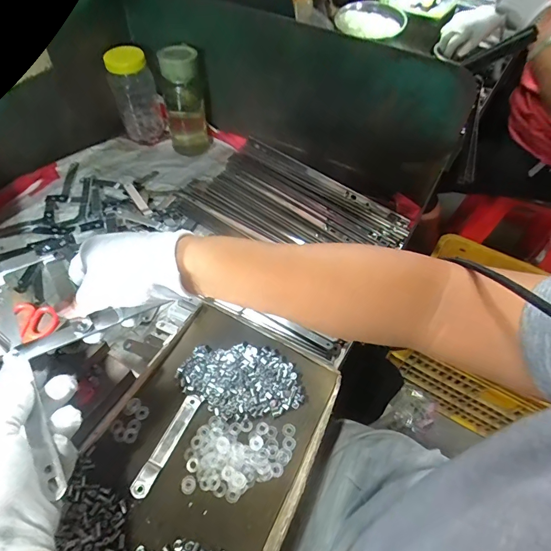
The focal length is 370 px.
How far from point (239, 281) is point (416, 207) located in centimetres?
44.2

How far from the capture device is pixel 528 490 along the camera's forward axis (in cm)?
21.9

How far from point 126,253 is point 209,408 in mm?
177

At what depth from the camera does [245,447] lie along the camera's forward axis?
349mm

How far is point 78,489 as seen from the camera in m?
0.320

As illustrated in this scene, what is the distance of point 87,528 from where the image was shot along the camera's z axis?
0.985 feet

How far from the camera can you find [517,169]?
1.015 metres

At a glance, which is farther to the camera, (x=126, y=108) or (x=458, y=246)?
(x=458, y=246)

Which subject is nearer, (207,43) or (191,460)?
(191,460)

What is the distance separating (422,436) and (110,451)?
3.089 ft

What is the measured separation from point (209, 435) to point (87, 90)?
749mm

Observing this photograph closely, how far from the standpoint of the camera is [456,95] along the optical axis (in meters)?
0.542

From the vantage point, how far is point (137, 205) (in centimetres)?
63.1

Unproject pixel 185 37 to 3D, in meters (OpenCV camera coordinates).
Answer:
(-0.159, -0.417, 0.661)

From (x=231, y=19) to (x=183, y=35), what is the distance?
0.120 metres

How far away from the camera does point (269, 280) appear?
292 mm

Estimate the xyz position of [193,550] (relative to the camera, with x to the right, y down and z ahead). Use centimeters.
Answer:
(-6.8, 22.7, 30.0)

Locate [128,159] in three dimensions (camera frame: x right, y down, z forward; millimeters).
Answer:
(-288, -226, 726)

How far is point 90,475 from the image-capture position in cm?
32.9

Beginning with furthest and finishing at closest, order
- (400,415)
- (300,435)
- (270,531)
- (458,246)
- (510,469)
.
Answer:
(458,246) > (400,415) > (300,435) > (270,531) > (510,469)

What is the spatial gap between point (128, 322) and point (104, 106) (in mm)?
659

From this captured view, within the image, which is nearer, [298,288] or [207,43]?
[298,288]

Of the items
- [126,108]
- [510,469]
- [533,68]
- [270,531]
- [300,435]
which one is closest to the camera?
[510,469]
